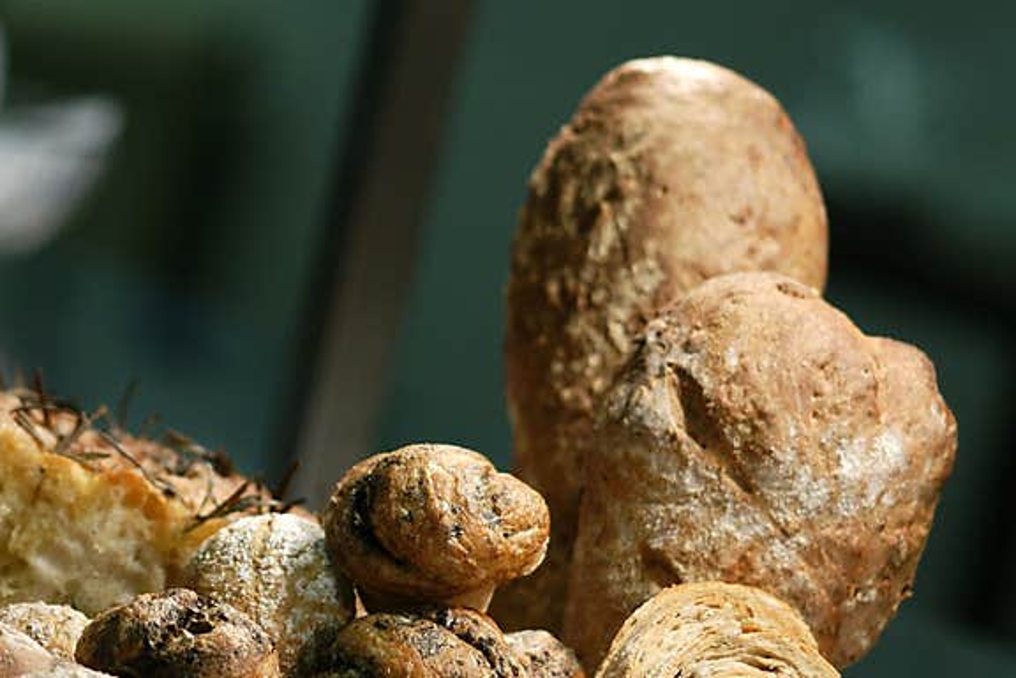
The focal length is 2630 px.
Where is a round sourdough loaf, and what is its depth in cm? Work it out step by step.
Pixel: (637, 253)
Edges: (494, 613), (727, 73)
Size in pixels = √((727 - 494)² + (613 - 73)²) = 588 px
Real size ≈ 18.3 cm
Distance from the camera = focal length × real size / size in pixels = 2630 × 18.3 / 588 = 81.9 cm
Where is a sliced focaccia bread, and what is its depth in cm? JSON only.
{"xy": [7, 484], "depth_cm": 75.7}
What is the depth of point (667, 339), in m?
0.748
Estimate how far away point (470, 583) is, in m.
0.653
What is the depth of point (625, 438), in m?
0.739
